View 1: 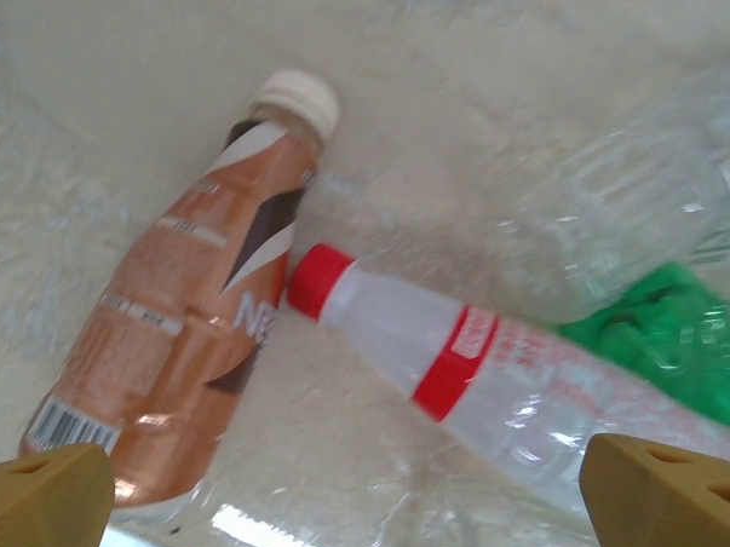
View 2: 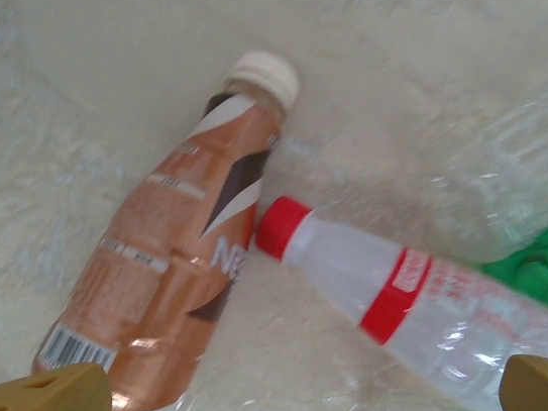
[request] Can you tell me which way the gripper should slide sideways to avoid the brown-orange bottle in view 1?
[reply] right
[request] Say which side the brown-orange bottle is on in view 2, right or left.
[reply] left
